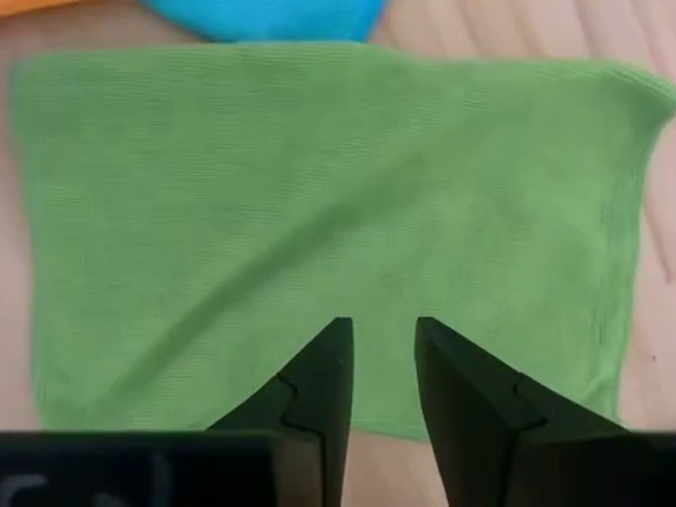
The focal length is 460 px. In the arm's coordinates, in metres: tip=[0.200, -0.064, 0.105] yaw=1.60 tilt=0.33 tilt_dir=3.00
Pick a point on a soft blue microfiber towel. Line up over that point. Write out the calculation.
Soft blue microfiber towel: pixel (224, 20)
Going straight down, the gripper lands at: (361, 287)
Offset right in the picture ≈ -0.063 m
Offset up in the picture ≈ 0.123 m
Picture right, in the arm's axes = (cos(yaw), sin(yaw)) = (cos(1.60), sin(1.60)) = (-0.029, 1.000)
Picture up, in the arm's axes = (-sin(yaw), cos(yaw)) = (-1.000, -0.029)
Move = offset right × picture right + offset up × picture up = -0.063 × (-0.029, 1.000) + 0.123 × (-1.000, -0.029) = (-0.121, -0.067) m
Goal = tip + move = (0.200, -0.064) + (-0.121, -0.067) = (0.079, -0.131) m
Distance to move = √((-0.121)² + (-0.067)²) = 0.138 m
Already lined up (within 0.02 m)? 0.138 ≥ 0.02, so no
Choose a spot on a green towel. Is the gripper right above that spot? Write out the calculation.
Green towel: pixel (280, 185)
Going straight down, the gripper lands at: (361, 287)
Offset right in the picture ≈ -0.038 m
Offset up in the picture ≈ 0.048 m
Picture right, in the arm's axes = (cos(yaw), sin(yaw)) = (cos(1.60), sin(1.60)) = (-0.029, 1.000)
Picture up, in the arm's axes = (-sin(yaw), cos(yaw)) = (-1.000, -0.029)
Move = offset right × picture right + offset up × picture up = -0.038 × (-0.029, 1.000) + 0.048 × (-1.000, -0.029) = (-0.047, -0.039) m
Goal = tip + move = (0.200, -0.064) + (-0.047, -0.039) = (0.153, -0.103) m
Distance to move = √((-0.047)² + (-0.039)²) = 0.061 m
Lined up (within 0.02 m)? 0.061 ≥ 0.02, so no
